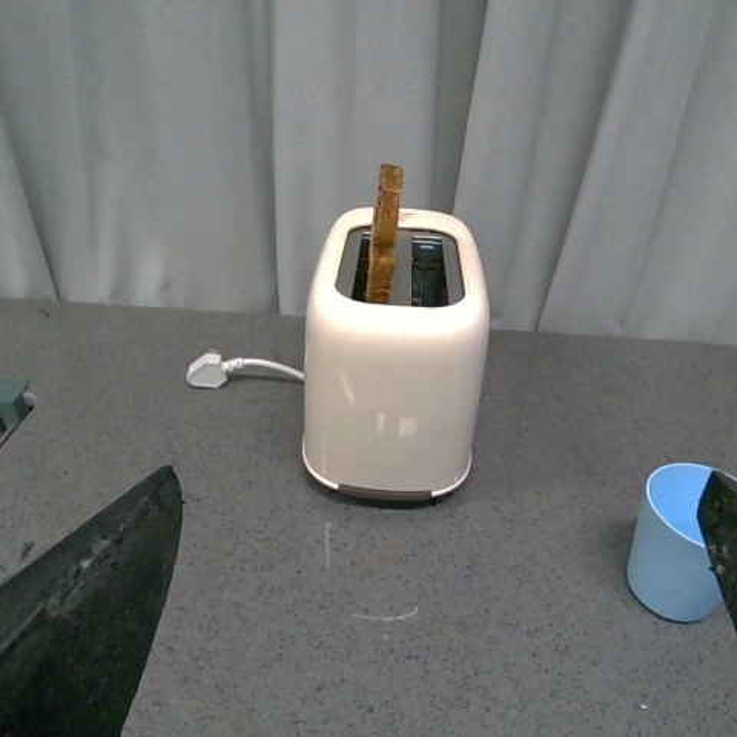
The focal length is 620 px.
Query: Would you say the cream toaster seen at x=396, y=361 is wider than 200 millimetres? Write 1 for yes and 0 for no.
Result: 0
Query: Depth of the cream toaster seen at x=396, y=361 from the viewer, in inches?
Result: 15.7 inches
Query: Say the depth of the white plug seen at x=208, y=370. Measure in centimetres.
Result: 58.3 centimetres
